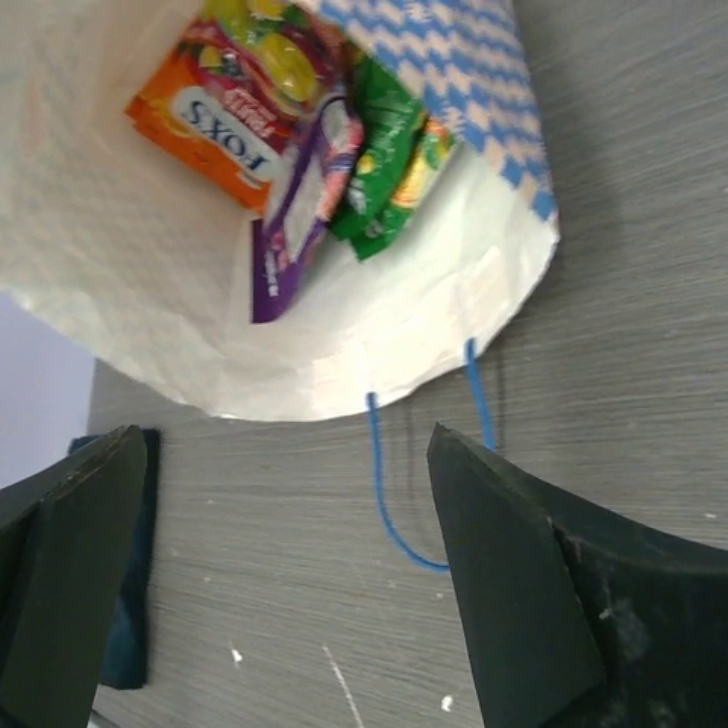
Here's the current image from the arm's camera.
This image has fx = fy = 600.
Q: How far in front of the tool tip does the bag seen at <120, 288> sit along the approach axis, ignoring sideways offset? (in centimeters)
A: 19.6 centimeters
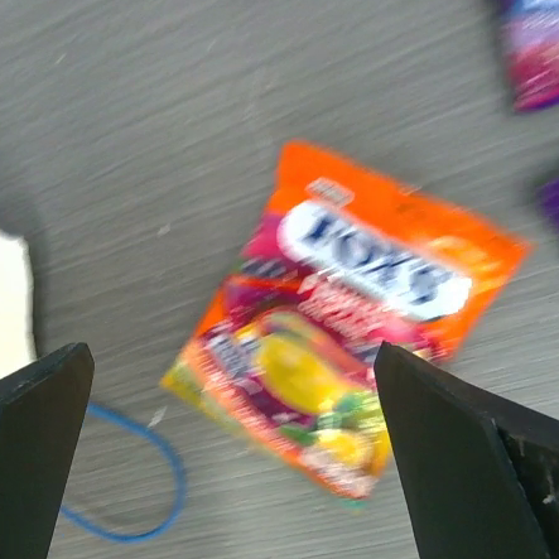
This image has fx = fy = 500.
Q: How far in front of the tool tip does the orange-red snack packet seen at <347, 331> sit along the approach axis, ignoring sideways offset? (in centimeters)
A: 7.3 centimeters
